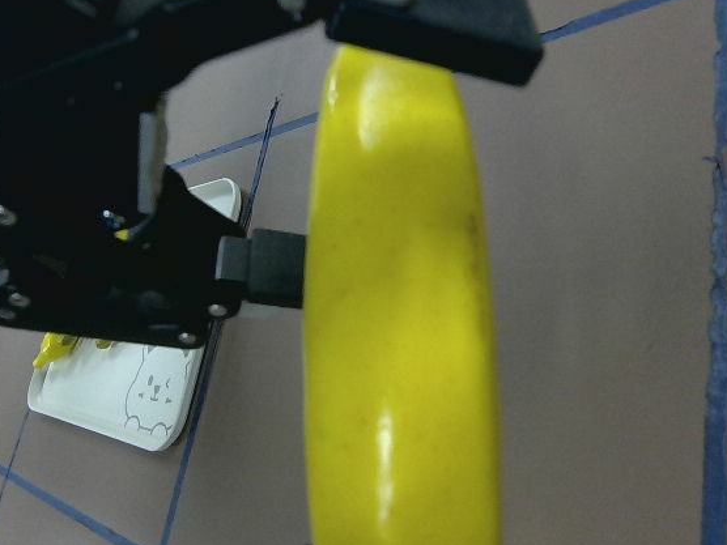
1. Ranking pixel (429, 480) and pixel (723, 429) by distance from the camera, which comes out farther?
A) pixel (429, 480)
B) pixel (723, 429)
B) pixel (723, 429)
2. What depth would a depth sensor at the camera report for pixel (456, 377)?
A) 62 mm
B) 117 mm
B) 117 mm
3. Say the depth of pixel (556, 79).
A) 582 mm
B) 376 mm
B) 376 mm
